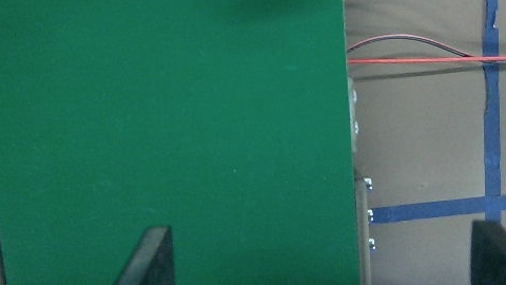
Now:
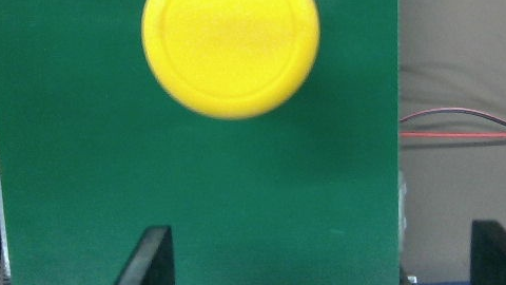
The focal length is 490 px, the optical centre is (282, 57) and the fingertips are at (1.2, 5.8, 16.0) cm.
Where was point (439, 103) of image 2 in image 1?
[386, 33]
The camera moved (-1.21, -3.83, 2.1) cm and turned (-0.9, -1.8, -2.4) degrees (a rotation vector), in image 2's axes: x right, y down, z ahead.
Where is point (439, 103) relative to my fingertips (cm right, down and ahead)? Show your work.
In image 1: (386, 33)
Lens distortion: small
With the camera's turn undone = (386, 33) rotated by (0.9, 1.8, 2.4) degrees = (403, 30)
Shift in y = 30 - 103 = -73 px
Pixels from centre = 30 - 57 = -27 px
Depth = (focal length · move down - pixels from centre · move ahead) / shift = (490 · (-3.83) - (-27) · 2.1) / (-73) = (-1876.7 - (-56.7)) / (-73) = -1820 / (-73) = 24.9 cm
Right of the camera = (x - centre x) · depth / focal length = (439 - 282) · 24.9 / 490 = 8.0 cm
Down from the camera = (y - centre y) · depth / focal length = (103 - 57) · 24.9 / 490 = 2.3 cm
From the fingertips = (right, down, depth) - fingertips = (8.0, 2.3, 24.9) - (1.2, 5.8, 16.0) = (6.8, -3.5, 8.9) cm
If I closed now, would that point be between the fingertips? no
